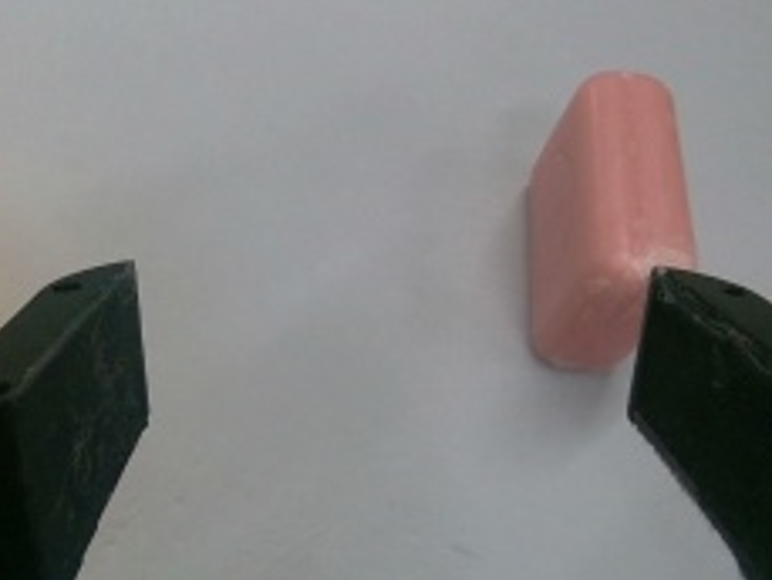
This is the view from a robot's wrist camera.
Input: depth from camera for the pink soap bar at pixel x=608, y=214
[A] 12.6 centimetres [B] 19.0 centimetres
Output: [B] 19.0 centimetres
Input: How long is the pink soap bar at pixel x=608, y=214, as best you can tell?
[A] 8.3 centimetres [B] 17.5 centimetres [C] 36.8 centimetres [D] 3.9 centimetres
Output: [A] 8.3 centimetres
